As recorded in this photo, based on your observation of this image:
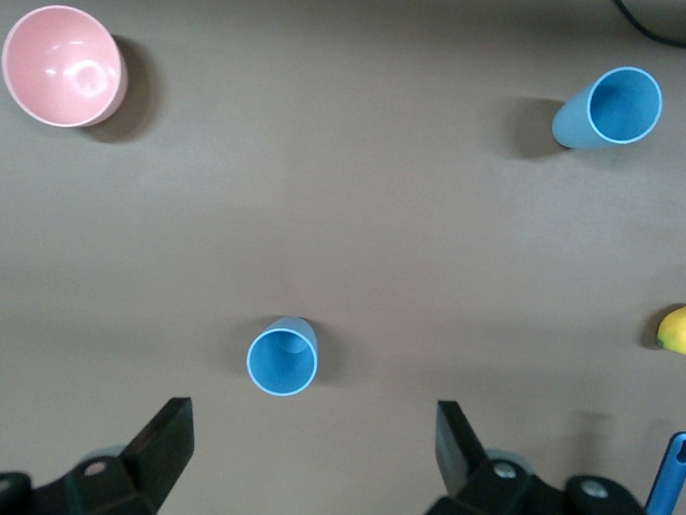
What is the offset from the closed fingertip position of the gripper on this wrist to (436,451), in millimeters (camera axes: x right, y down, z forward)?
(43, 8, -18)

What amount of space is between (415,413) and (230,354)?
0.270m

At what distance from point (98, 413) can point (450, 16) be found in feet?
2.359

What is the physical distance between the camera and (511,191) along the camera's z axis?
54.4cm

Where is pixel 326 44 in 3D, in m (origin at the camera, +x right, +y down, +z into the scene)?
(-0.025, -0.274, 0.527)

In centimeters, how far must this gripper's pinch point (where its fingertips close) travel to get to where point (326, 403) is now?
43.9

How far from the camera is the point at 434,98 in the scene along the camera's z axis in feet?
1.747

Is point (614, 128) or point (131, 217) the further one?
point (131, 217)

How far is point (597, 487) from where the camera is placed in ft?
0.311

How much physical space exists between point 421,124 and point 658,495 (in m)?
0.566

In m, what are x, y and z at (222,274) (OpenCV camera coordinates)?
(-0.166, 0.020, 0.560)

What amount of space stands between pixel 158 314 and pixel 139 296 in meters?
0.035

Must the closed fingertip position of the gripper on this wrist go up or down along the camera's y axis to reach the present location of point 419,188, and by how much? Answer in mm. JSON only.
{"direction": "up", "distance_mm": 153}

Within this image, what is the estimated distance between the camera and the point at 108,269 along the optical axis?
0.561 meters

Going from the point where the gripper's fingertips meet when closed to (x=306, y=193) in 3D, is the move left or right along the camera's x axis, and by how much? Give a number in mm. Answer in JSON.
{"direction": "left", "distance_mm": 41}

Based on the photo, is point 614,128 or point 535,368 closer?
point 614,128

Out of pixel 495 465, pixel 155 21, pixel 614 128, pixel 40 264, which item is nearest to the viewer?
pixel 495 465

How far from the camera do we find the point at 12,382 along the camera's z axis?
0.579 m

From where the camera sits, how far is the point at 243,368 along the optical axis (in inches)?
22.63

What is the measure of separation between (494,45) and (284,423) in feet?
1.894

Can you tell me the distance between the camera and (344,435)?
1.916 feet

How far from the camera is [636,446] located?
58.2 cm

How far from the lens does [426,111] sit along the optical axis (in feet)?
1.753

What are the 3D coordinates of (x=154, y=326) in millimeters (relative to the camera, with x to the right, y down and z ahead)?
(-263, 93, 569)

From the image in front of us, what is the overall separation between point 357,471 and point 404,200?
0.388 meters

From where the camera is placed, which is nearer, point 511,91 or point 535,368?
point 511,91

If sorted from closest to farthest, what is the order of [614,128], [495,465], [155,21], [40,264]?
1. [495,465]
2. [614,128]
3. [155,21]
4. [40,264]
